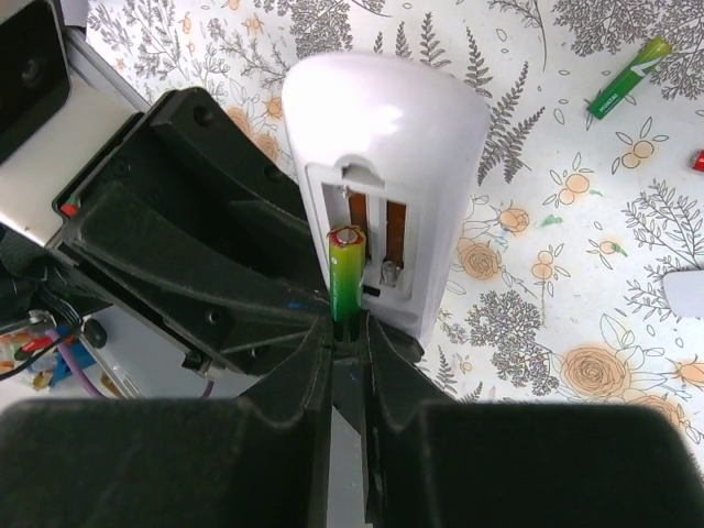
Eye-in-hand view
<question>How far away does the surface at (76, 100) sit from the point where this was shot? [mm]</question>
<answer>Depth: 145 mm.</answer>
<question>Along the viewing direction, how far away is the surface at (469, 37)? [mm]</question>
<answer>It's about 266 mm away.</answer>
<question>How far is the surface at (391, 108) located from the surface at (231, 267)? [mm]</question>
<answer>Close to 87 mm.</answer>
